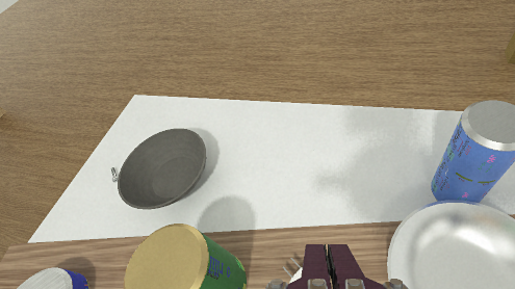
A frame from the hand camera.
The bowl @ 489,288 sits 0.23 m from the gripper's fingertips.
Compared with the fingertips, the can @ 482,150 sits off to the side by 0.13 m right.
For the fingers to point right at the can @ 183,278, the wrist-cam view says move down.
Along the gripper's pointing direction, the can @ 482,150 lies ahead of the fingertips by 0.08 m.
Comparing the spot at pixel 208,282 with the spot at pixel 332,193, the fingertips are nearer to the spot at pixel 208,282.
